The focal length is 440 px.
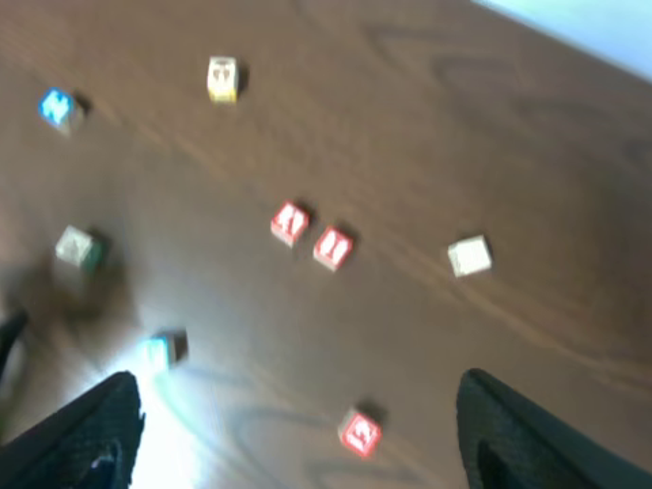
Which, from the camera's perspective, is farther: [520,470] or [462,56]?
[462,56]

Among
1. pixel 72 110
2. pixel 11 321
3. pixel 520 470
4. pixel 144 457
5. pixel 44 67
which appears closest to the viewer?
pixel 520 470

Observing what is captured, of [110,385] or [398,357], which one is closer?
[110,385]

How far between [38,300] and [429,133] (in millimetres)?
481

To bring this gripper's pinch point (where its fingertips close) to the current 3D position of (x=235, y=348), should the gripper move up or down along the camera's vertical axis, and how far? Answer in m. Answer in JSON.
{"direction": "down", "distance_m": 0.077}

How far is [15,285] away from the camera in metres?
0.463

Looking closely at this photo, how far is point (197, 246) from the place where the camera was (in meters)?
0.483

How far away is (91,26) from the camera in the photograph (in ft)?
1.709

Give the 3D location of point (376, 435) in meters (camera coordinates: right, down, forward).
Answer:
(0.049, 0.185, 0.432)

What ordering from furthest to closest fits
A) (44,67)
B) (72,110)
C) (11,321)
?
(44,67) > (72,110) > (11,321)

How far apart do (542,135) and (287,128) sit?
29.8cm

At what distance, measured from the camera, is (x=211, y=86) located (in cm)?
48.6

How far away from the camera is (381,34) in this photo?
1.779 feet

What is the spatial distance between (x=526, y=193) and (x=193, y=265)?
1.260 ft

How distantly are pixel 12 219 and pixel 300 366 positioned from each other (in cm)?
36.7

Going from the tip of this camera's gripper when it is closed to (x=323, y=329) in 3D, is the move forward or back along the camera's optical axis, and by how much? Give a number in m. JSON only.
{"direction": "forward", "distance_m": 0.382}

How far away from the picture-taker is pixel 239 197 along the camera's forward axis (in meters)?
0.495

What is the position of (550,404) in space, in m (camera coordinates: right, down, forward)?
(0.234, 0.167, 0.478)

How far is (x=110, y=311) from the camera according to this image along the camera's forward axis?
1.525ft

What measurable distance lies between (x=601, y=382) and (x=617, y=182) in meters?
0.224

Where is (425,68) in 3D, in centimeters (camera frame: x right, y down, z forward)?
(11.9, -21.1, 53.7)

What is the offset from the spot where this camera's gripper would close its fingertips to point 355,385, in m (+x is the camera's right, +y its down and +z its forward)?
(0.038, 0.114, 0.374)

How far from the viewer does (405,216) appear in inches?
19.81

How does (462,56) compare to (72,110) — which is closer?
(72,110)

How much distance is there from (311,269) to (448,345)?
16.7 centimetres

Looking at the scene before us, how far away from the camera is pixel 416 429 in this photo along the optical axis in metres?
0.465

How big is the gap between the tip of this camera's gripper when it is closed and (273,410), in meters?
0.393
